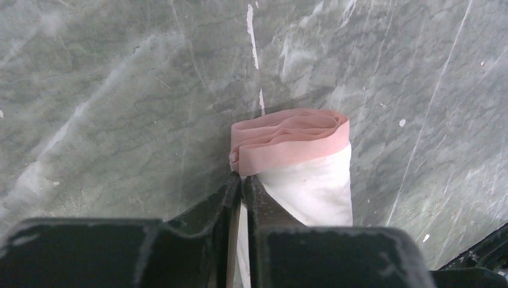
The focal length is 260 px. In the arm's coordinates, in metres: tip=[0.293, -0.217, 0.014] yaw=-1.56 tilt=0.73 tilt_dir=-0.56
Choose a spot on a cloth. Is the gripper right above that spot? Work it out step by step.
Cloth: pixel (290, 144)
Going straight down, the gripper lands at: (239, 173)
Error right in the picture ≈ 0.021 m
Error up in the picture ≈ 0.021 m
Picture right, in the arm's axes = (cos(yaw), sin(yaw)) = (cos(-1.56), sin(-1.56)) = (0.011, -1.000)
Picture up, in the arm's axes = (-sin(yaw), cos(yaw)) = (1.000, 0.011)
Move = error right * picture right + error up * picture up = 0.021 * (0.011, -1.000) + 0.021 * (1.000, 0.011) = (0.021, -0.021) m
Target = tip + move = (0.293, -0.217) + (0.021, -0.021) = (0.314, -0.238) m
Length of the move = sqrt(0.021^2 + (-0.021)^2) = 0.030 m
Lined up (within 0.02 m)? 0.030 >= 0.02, so no
